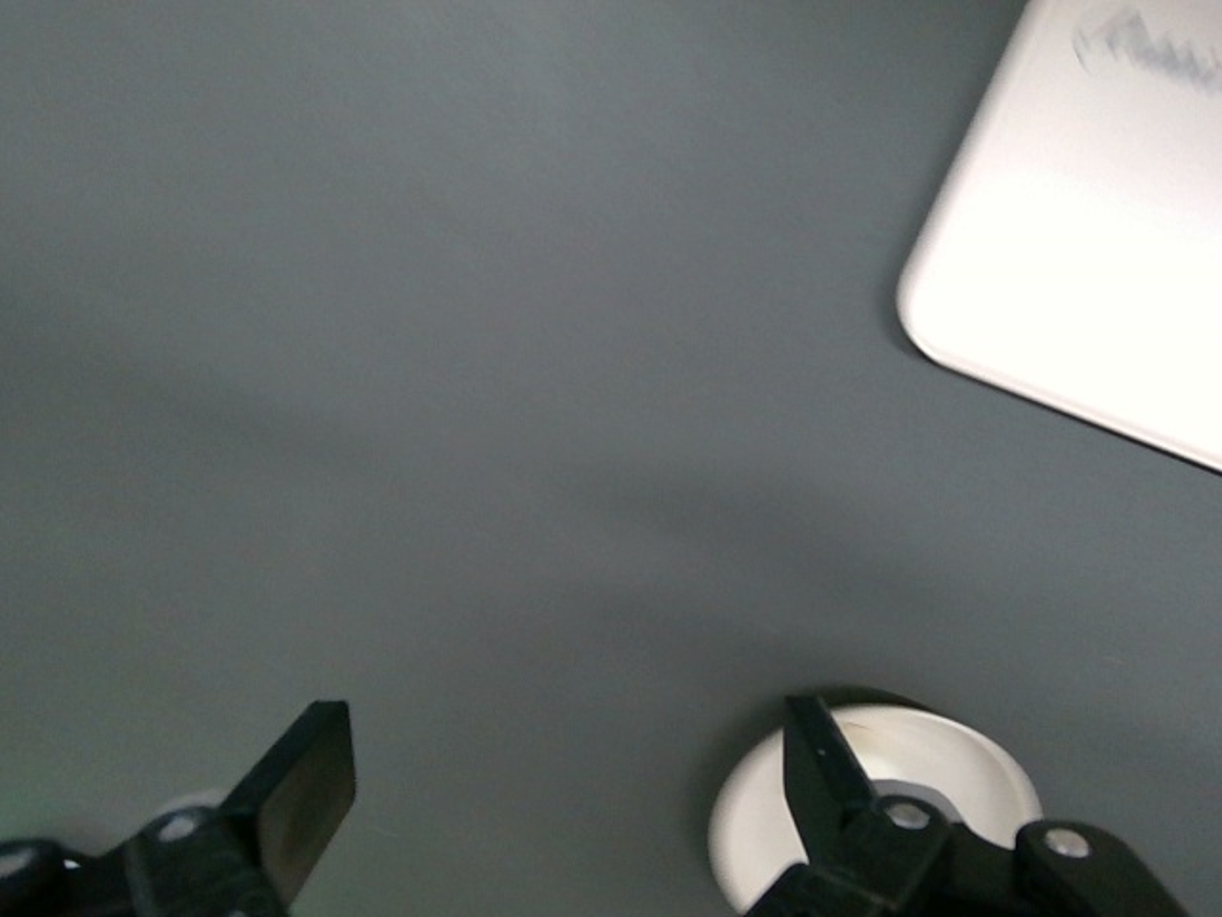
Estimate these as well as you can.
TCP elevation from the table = 11.0 inches
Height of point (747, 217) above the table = 0.0 inches
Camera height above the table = 16.5 inches
